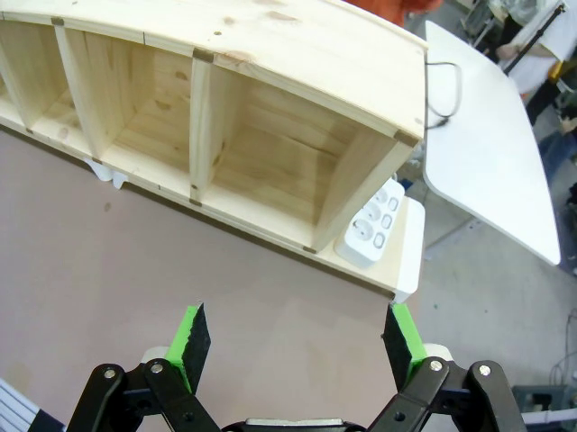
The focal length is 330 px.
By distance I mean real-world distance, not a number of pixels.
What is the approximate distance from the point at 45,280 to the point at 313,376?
18.04 inches

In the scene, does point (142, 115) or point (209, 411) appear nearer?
point (209, 411)

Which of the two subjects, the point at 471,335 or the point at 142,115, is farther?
the point at 471,335

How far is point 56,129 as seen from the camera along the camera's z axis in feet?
1.52

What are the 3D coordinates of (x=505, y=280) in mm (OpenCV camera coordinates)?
(1478, 392, 1870)

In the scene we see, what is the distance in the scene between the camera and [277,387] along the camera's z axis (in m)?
0.45

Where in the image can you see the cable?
[458, 81]

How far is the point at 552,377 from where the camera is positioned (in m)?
1.62

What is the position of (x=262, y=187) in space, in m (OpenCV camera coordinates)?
(-0.041, -0.056, 0.515)

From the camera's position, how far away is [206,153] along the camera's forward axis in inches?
15.40

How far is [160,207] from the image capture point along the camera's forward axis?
0.53m

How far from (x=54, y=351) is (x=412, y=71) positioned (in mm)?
609

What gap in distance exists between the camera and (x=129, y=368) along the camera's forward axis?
0.41 meters

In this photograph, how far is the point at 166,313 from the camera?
45.7 centimetres

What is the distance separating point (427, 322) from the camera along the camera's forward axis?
1.58m

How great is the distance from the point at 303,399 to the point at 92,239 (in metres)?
0.42

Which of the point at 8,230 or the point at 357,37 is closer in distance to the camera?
the point at 357,37

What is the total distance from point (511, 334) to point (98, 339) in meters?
2.23
